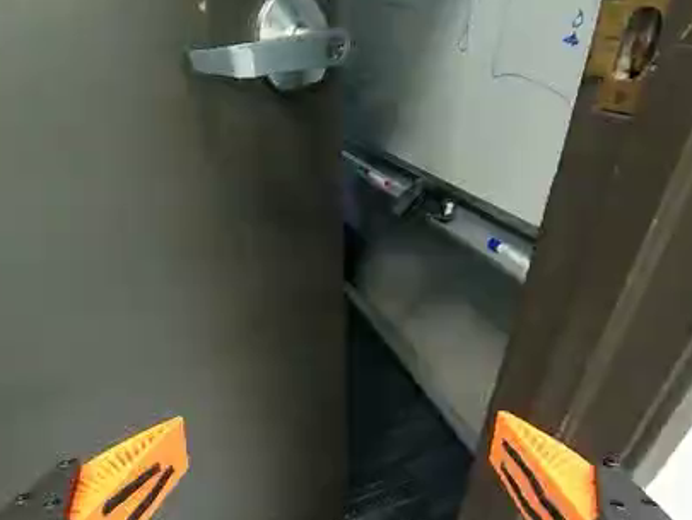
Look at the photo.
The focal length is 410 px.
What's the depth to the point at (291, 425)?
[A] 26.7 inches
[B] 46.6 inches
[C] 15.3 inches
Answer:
[A]
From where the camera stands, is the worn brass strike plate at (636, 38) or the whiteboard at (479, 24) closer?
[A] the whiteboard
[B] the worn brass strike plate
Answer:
[B]
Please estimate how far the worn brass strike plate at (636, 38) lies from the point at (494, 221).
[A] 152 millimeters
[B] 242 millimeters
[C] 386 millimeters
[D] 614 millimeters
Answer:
[D]
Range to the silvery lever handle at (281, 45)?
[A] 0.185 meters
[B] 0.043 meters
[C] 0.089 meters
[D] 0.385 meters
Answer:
[D]
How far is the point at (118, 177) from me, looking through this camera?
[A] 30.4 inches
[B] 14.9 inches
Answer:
[B]
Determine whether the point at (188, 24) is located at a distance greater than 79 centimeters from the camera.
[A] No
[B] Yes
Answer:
[A]
